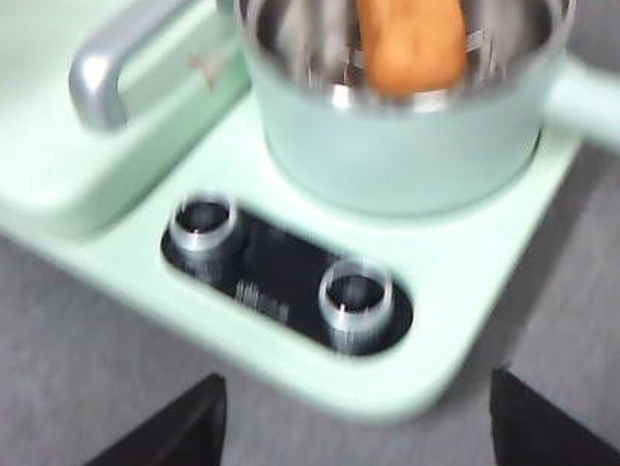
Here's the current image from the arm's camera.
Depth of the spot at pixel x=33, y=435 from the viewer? About 14 in.
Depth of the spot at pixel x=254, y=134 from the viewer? About 15 in.
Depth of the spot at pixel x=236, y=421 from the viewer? About 14 in.
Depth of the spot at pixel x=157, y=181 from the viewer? About 15 in.
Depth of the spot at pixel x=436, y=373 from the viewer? About 12 in.
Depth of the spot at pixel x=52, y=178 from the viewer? About 13 in.
